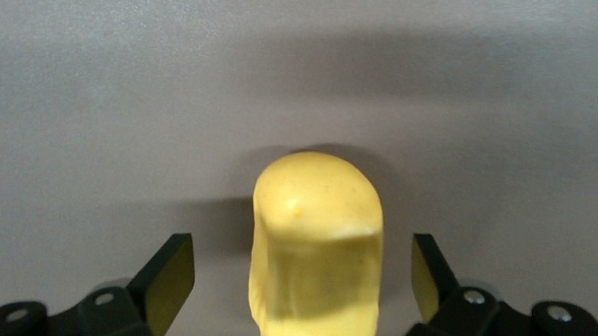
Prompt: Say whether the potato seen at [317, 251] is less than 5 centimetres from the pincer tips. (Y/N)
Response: Y

